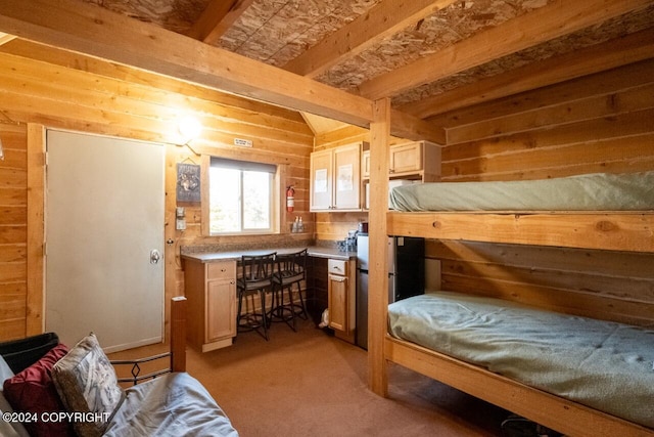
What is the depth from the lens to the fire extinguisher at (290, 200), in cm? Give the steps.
Opposite edges: (290, 185), (290, 212)
Real span across the view ~ 38.3 cm
Span in pixels = 212 - 185 = 27 px
Focal length ~ 330 px
Distance from the camera = focal length * real span / span in pixels = 330 * 38.3 / 27 = 468.1 cm
